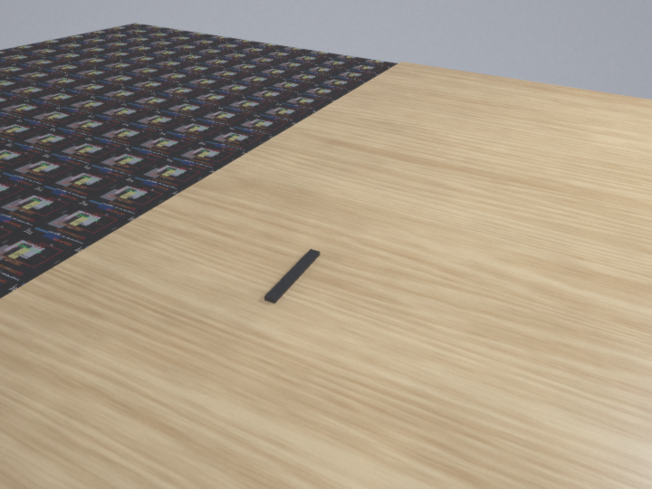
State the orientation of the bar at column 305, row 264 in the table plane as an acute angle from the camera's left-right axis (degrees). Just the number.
64
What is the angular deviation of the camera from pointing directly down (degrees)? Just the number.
58
